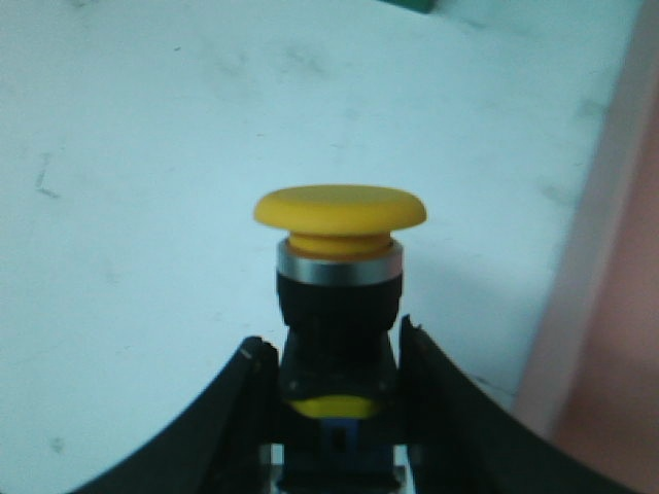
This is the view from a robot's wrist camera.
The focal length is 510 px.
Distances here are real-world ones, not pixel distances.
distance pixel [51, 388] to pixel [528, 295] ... 313 millimetres
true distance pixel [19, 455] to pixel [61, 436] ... 34 millimetres
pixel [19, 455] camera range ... 343 millimetres
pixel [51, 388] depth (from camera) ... 343 millimetres
